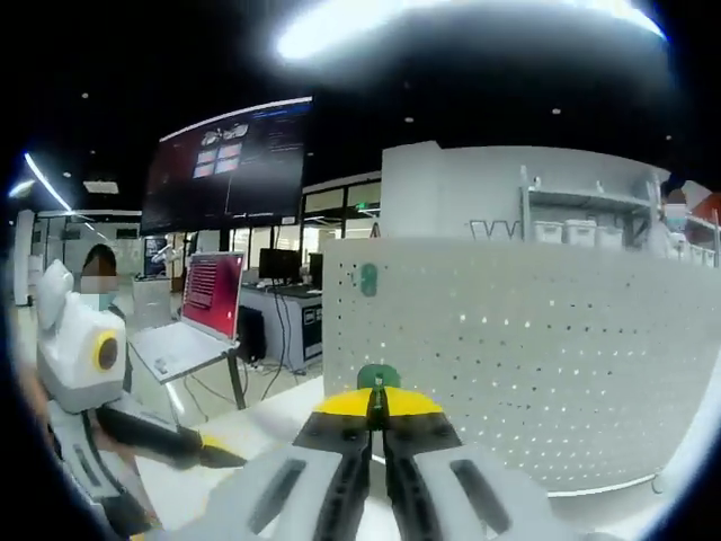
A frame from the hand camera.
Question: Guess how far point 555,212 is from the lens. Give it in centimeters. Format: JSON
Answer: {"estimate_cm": 194.7}

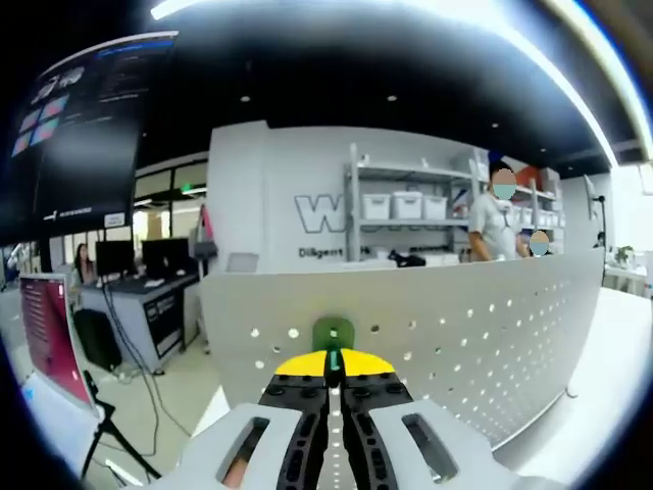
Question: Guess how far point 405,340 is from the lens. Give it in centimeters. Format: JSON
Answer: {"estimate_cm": 13.3}

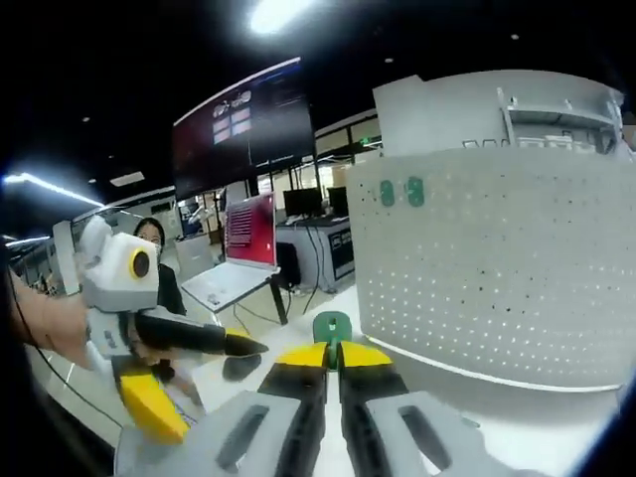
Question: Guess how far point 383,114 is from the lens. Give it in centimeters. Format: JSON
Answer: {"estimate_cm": 248.9}

